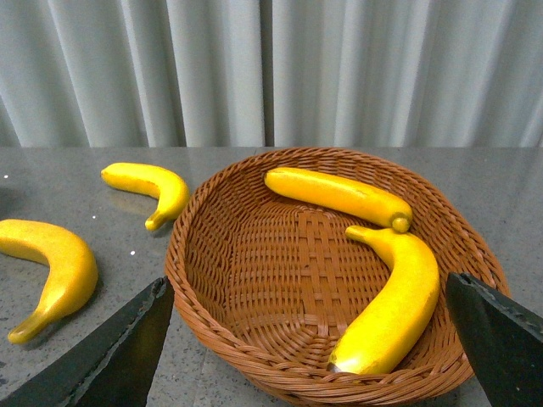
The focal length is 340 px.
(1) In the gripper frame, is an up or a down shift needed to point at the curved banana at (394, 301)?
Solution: Down
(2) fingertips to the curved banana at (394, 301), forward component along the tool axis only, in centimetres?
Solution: 10.0 centimetres
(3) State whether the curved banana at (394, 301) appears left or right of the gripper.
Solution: Right
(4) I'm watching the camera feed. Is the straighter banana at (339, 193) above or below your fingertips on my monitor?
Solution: Above
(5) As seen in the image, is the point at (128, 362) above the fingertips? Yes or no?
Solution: No
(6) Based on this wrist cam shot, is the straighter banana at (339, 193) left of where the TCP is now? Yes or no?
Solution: No
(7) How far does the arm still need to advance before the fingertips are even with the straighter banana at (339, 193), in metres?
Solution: 0.265 metres
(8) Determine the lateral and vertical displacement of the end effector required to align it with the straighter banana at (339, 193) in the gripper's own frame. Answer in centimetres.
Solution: 6.8 centimetres right, 10.9 centimetres down
